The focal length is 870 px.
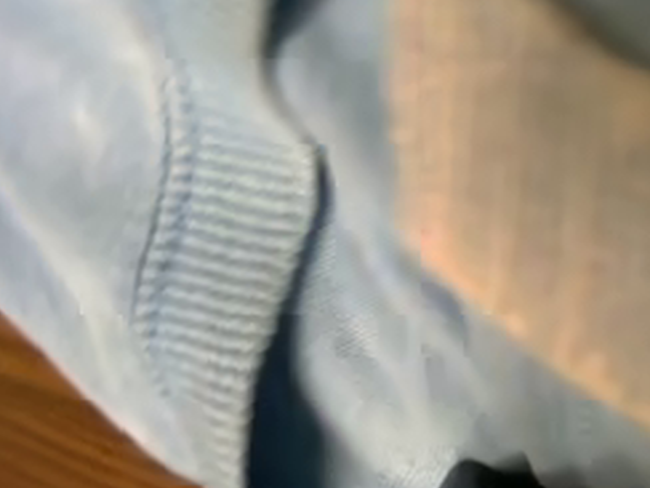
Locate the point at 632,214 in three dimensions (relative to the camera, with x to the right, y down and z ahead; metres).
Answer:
(0.021, -0.002, 0.057)

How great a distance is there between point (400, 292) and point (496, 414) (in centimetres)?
1.5

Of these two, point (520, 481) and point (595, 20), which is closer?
point (595, 20)

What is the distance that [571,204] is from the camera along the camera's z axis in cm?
6.1

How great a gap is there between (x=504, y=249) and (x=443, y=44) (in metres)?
0.016

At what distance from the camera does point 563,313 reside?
0.063 meters

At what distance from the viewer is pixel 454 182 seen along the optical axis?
68mm

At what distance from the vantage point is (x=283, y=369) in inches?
3.95

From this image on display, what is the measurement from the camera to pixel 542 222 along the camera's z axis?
6.3cm

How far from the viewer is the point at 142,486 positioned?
0.646 feet

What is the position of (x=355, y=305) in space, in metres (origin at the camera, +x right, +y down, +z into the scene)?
(0.004, 0.006, 0.091)

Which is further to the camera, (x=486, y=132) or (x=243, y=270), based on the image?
(x=243, y=270)

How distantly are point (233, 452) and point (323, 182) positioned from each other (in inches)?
1.44

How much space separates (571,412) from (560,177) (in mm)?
26

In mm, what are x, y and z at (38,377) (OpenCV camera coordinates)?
(-62, 29, 211)

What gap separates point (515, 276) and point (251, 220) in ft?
0.121

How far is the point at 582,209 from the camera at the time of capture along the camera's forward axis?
0.060 m

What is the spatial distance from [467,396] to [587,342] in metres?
0.024

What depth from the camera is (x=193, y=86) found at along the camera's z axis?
3.73 inches

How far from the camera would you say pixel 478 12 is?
61 millimetres
